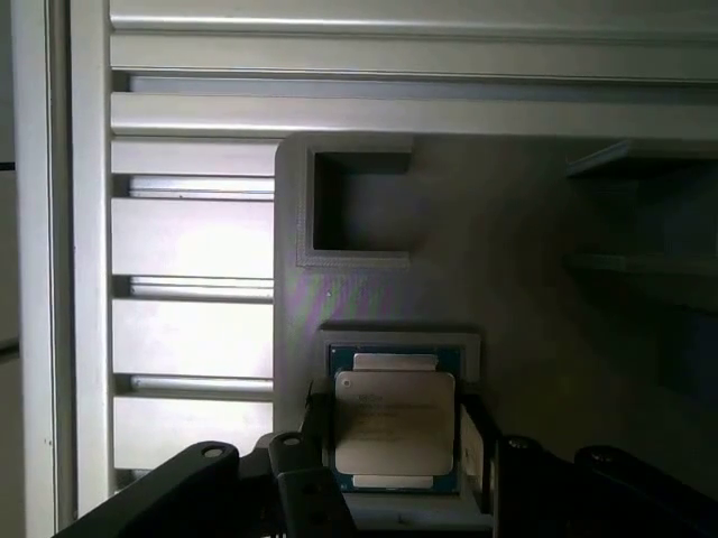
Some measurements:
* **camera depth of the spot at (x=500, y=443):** 111 millimeters
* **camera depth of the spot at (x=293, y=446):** 111 millimeters
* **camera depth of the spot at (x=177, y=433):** 179 millimeters
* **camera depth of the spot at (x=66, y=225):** 176 millimeters
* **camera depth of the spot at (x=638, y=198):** 161 millimeters
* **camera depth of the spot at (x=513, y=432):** 169 millimeters
